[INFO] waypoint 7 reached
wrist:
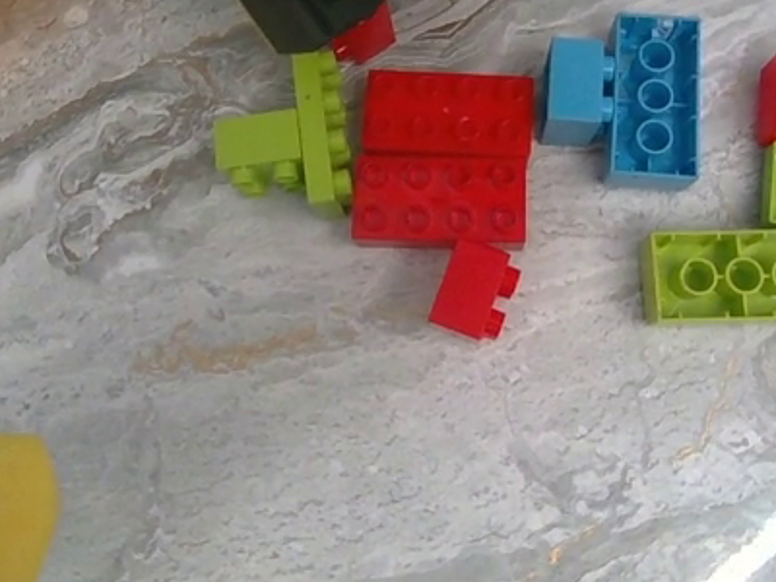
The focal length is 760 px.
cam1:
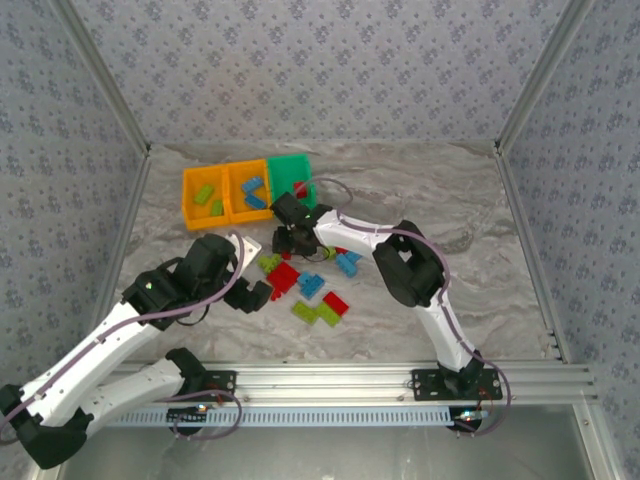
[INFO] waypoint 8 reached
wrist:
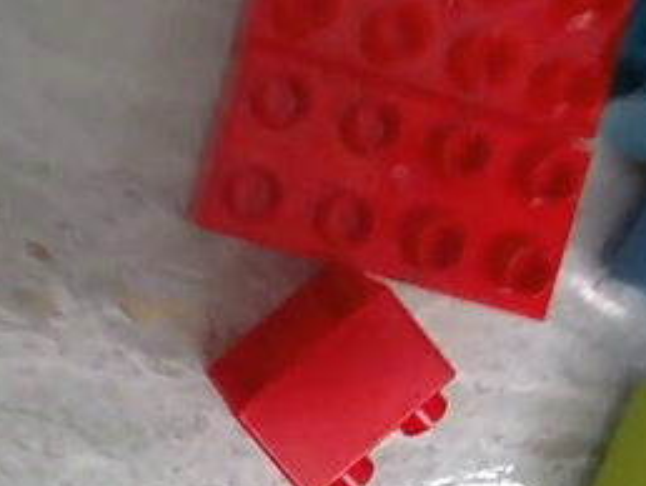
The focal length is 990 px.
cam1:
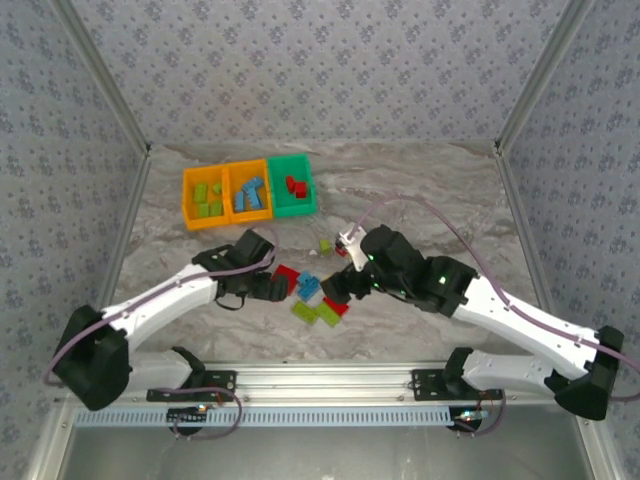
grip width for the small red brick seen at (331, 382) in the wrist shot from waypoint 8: 3cm
